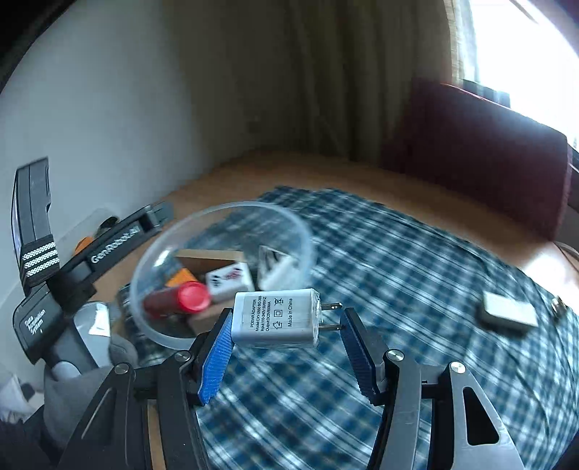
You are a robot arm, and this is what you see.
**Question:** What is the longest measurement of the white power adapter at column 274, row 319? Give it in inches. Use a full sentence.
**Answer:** Judging from the image, the white power adapter at column 274, row 319 is about 1.8 inches long.

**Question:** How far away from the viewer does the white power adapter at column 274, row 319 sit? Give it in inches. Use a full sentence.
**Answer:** From the lens, the white power adapter at column 274, row 319 is about 4.2 inches away.

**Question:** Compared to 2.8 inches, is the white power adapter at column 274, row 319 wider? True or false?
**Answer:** False.

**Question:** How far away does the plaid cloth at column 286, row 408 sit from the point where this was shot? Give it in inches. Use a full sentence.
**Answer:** In camera coordinates, the plaid cloth at column 286, row 408 has a depth of 5.7 inches.

